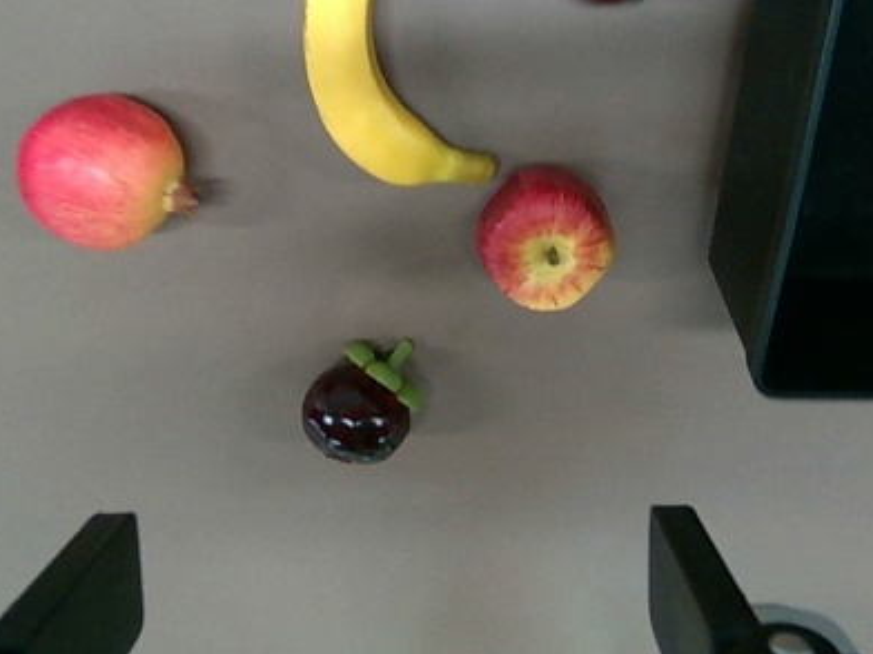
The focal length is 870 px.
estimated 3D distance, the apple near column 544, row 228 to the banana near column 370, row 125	99 mm
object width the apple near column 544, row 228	69 mm
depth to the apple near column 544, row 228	417 mm
